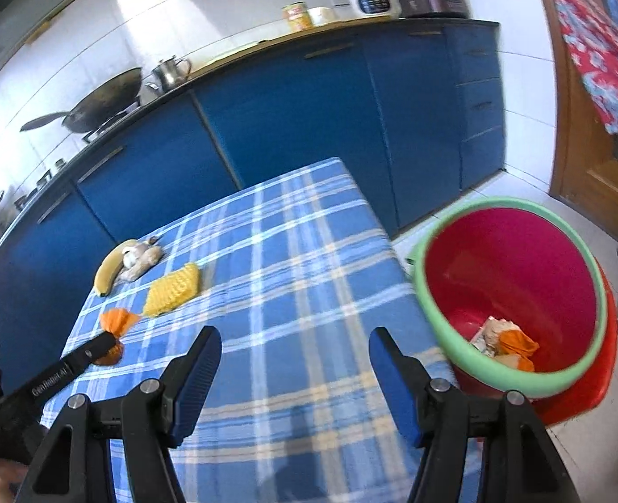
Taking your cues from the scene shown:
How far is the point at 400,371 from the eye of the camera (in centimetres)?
8.2

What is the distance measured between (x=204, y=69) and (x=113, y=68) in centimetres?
64.9

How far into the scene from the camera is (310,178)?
1.436 ft

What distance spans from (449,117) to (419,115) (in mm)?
168

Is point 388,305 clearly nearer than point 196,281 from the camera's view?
Yes

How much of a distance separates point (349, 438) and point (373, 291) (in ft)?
0.42

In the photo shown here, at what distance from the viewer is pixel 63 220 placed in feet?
1.70

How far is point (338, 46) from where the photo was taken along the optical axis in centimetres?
58.3

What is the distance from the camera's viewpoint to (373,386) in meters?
0.17

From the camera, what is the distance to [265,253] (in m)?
0.33

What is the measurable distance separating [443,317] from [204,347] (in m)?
0.19

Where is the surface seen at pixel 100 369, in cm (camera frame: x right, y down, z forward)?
(-27.9, 15.7, 26.3)

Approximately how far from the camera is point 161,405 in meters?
0.07

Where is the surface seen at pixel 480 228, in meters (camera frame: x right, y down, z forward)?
(0.229, -0.032, 0.313)

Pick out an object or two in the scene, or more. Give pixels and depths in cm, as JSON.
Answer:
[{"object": "red bin", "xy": [512, 277], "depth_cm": 33.0}]

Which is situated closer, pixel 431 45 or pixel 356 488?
pixel 356 488

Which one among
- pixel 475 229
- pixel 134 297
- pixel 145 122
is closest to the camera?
pixel 475 229

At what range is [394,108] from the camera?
0.75 m
